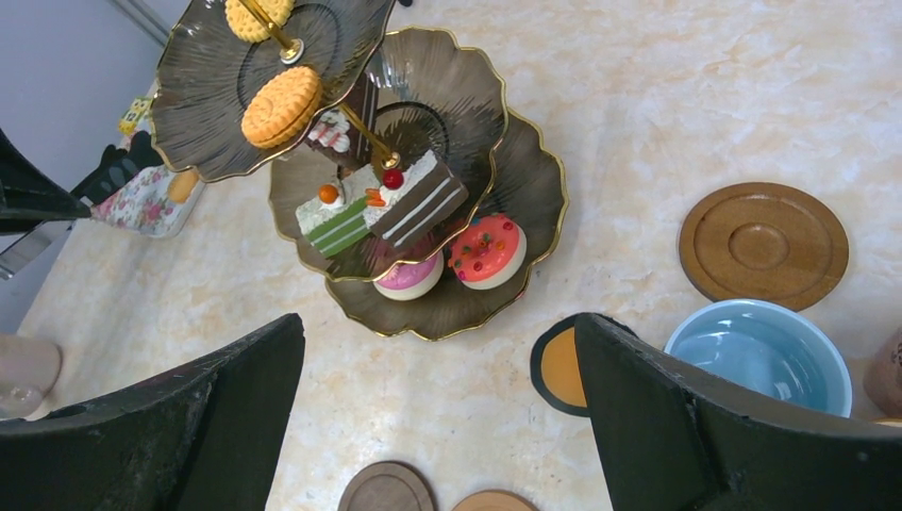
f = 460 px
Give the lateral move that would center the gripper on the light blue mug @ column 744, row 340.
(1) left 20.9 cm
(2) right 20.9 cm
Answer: 2
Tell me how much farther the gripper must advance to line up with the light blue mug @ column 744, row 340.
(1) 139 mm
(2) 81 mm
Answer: 2
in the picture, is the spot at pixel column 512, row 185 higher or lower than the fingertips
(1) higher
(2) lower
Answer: 1
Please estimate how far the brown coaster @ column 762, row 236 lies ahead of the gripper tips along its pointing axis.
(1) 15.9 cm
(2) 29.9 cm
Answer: 1
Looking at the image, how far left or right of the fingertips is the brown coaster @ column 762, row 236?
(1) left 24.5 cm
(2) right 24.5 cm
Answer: 2
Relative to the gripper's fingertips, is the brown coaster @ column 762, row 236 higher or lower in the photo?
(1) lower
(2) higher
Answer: 2
